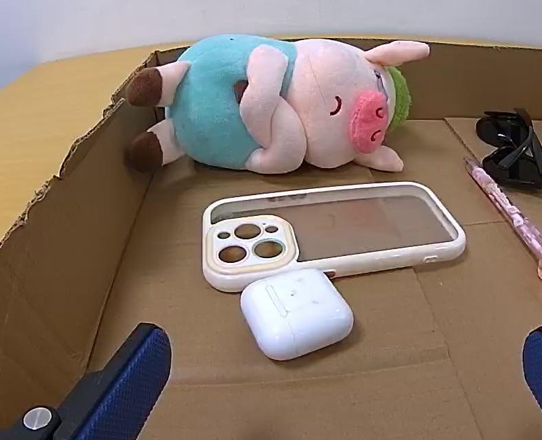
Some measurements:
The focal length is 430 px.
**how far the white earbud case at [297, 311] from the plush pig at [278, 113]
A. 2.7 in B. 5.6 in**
B.

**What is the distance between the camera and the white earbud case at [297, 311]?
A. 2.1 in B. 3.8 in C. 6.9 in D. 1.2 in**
C.

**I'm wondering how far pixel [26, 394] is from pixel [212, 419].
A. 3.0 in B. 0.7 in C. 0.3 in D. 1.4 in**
A.

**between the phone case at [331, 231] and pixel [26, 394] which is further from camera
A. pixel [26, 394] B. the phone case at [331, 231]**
B.

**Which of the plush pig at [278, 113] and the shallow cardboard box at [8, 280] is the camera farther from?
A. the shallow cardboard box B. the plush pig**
B.

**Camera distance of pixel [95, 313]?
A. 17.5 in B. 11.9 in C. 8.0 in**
C.

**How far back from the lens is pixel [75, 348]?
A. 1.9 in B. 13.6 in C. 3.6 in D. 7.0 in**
D.

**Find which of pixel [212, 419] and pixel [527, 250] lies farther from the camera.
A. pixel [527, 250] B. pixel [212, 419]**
A.

